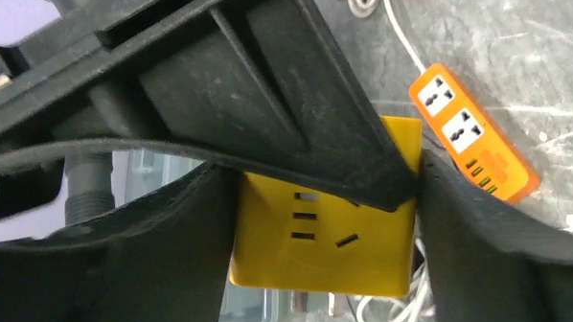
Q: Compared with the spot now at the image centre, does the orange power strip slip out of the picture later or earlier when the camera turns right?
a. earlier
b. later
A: b
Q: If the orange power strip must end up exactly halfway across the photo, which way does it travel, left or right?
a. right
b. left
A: b
